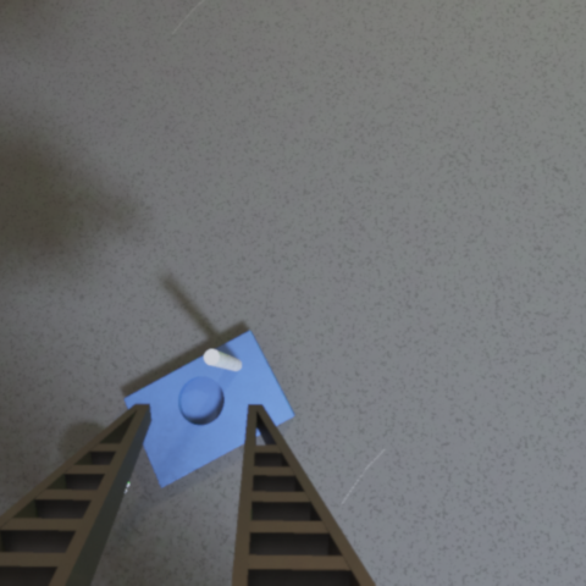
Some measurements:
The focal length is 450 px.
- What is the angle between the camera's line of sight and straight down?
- Approx. 13°
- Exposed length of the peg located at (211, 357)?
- Approx. 5.7cm
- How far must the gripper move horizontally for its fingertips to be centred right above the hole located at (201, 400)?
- Approx. 3.2cm
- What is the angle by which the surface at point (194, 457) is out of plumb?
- Approx. 90°
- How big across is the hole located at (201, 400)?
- Approx. 2.6cm
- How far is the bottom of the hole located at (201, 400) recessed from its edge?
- Approx. 0.6cm
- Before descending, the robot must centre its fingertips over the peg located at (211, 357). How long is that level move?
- Approx. 2.4cm
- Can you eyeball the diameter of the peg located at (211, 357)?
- Approx. 0.7cm
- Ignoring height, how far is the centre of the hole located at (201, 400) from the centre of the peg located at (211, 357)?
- Approx. 2.7cm
